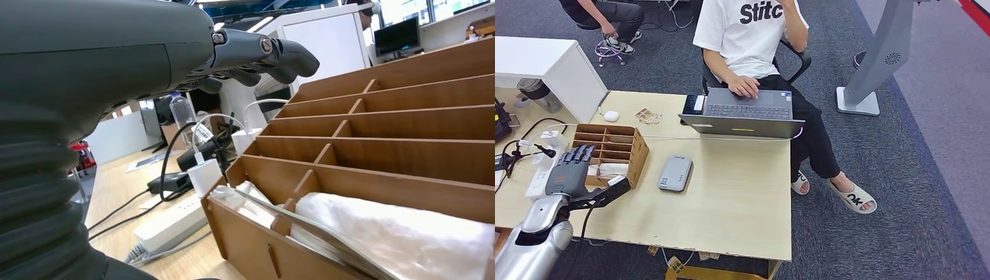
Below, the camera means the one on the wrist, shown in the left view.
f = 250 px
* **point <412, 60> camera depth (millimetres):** 164
